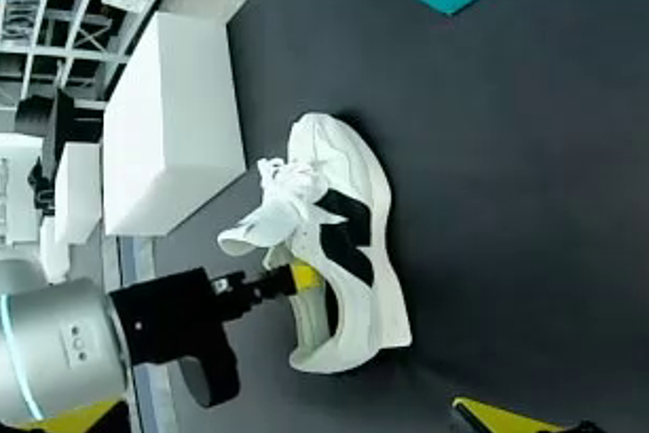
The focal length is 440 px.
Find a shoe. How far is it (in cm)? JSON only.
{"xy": [324, 212], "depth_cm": 44.0}
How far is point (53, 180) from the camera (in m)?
3.36
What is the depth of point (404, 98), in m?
0.44
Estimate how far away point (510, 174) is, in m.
0.35
